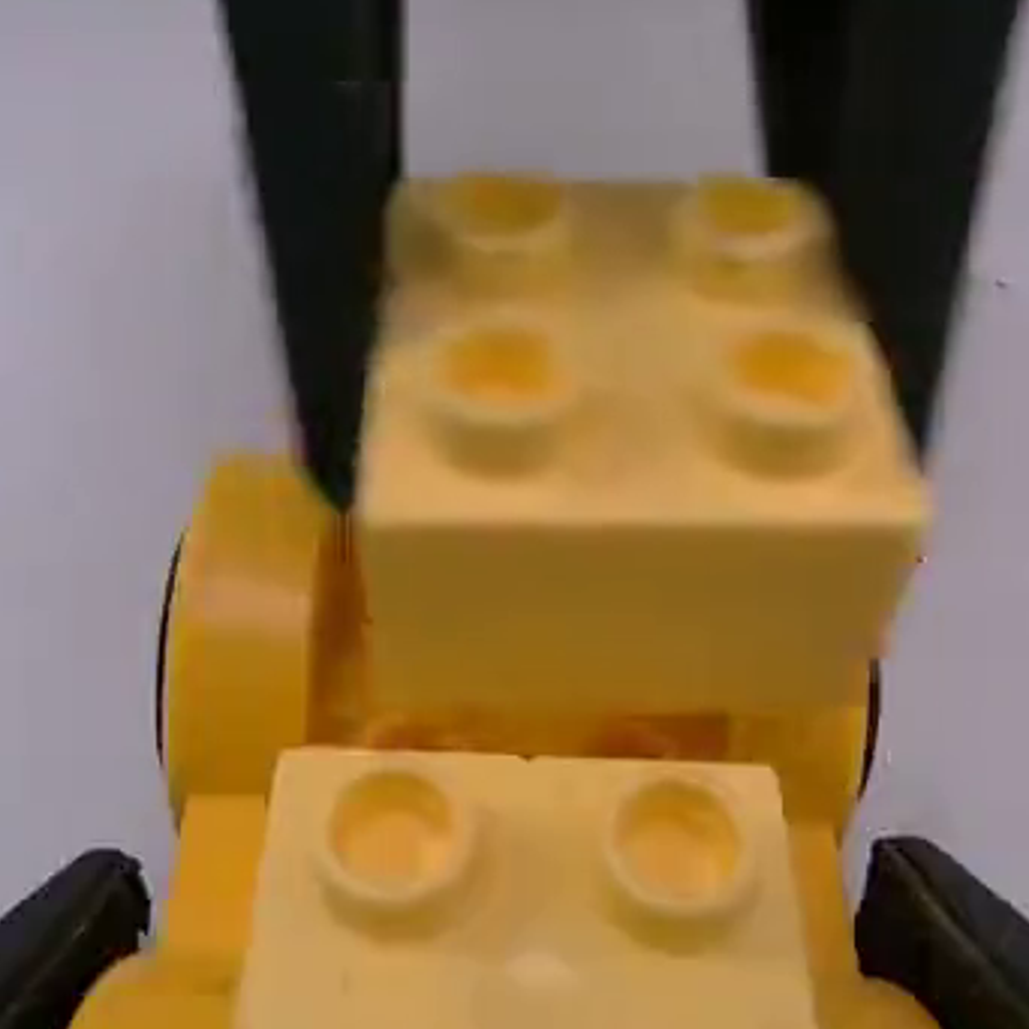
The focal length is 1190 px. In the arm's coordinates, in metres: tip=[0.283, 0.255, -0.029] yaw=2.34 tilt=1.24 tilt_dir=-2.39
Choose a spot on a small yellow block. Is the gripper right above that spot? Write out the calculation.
Small yellow block: at (642, 452)
Spot straight below the gripper: (517, 913)
Gap right in the picture ≈ 0.005 m
Gap up in the picture ≈ 0.011 m
Picture right, in the arm's axes = (cos(yaw), sin(yaw)) = (cos(2.34), sin(2.34)) = (-0.696, 0.718)
Picture up, in the arm's axes = (-sin(yaw), cos(yaw)) = (-0.718, -0.696)
Move = gap right × picture right + gap up × picture up = 0.005 × (-0.696, 0.718) + 0.011 × (-0.718, -0.696) = (-0.011, -0.004) m
Goal = tip + move = (0.283, 0.255) + (-0.011, -0.004) = (0.272, 0.251) m
Distance to move = √((-0.011)² + (-0.004)²) = 0.012 m
Lined up (within 0.02 m)? 0.012 < 0.02, so yes
